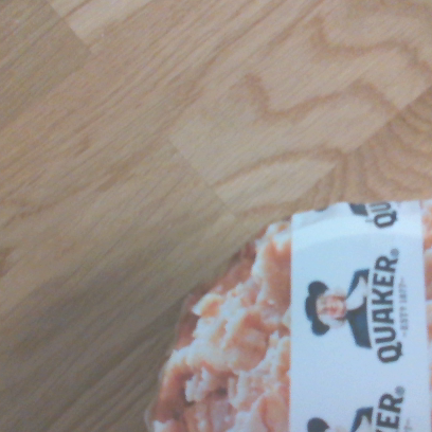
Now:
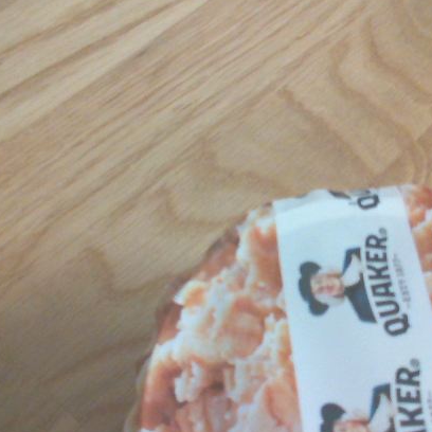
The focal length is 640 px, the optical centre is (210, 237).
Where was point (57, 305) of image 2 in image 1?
[222, 125]
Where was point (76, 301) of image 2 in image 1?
[238, 121]
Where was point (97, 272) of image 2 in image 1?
[256, 97]
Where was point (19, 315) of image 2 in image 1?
[192, 132]
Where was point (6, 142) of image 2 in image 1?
out of view
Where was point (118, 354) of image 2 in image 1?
[271, 165]
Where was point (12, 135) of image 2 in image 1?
out of view
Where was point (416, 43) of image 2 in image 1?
out of view
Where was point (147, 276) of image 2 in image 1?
[299, 100]
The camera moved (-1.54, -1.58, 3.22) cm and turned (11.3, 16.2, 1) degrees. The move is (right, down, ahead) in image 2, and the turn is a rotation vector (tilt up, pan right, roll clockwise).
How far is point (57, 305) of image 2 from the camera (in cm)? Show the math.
Same point in image 1: (222, 125)
Lens distortion: small
With the camera's turn undone = (222, 125) rotated by (-11.3, -16.2, -1) degrees = (37, 253)
Shift in y = 253 − 305 = -52 px
Pixels from centre = 253 − 237 = 16 px
Depth = (focal length × move down − pixels from centre × move ahead) / shift = (640 × (-1.58) − 16 × 3.22) / (-52) = (-1011.2 − 51.52) / (-52) = -1062.72 / (-52) = 20.4 cm
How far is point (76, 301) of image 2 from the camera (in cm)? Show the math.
Same point in image 1: (238, 121)
Lens distortion: small
With the camera's turn undone = (238, 121) rotated by (-11.3, -16.2, -1) degrees = (54, 249)
Shift in y = 249 − 301 = -52 px
Pixels from centre = 249 − 237 = 12 px
Depth = (focal length × move down − pixels from centre × move ahead) / shift = (640 × (-1.58) − 12 × 3.22) / (-52) = (-1011.2 − 38.64) / (-52) = -1049.84 / (-52) = 20.2 cm
